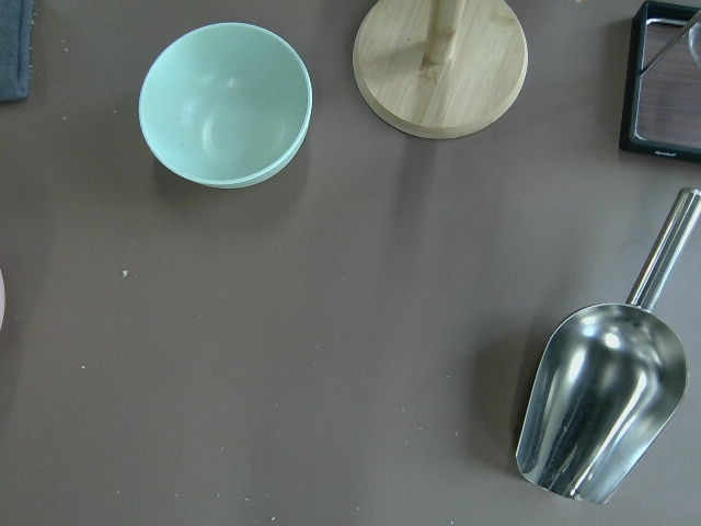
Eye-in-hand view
### Pixel (206, 59) from the metal scoop located at (601, 400), distance?
(A) 100.0 cm (B) 40.4 cm (C) 63.6 cm
B

### the pale green bowl located at (226, 105) or the metal scoop located at (601, 400) nearer to camera
(A) the pale green bowl (B) the metal scoop
B

### Please verify whether the lens is less than 71 cm from pixel (213, 63).
(A) Yes (B) No
A

### Estimate the real-world distance between pixel (34, 296) and the pale green bowl located at (226, 105).
(A) 47.9 cm (B) 22.8 cm
B

